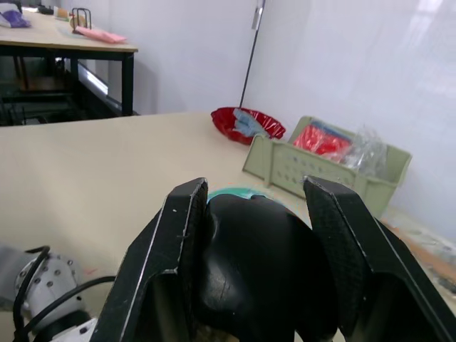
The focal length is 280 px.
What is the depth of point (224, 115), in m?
0.88
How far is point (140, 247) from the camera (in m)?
0.06
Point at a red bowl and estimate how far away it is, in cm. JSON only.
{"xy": [224, 119], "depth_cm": 86.8}
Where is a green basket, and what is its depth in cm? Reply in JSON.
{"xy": [282, 164], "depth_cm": 58.9}
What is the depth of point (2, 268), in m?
0.27
